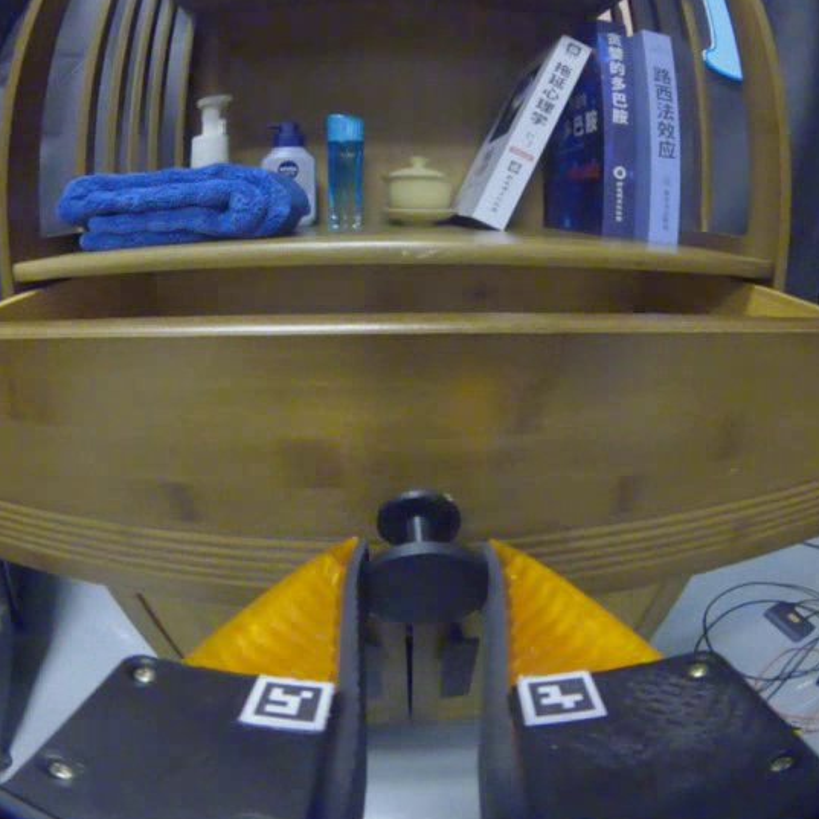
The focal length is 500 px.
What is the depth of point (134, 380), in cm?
13.9
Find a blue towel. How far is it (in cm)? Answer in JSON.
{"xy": [212, 202], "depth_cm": 30.0}
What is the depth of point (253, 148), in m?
0.552
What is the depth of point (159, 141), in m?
0.447
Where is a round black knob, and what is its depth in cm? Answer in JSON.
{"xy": [417, 514], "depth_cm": 15.1}
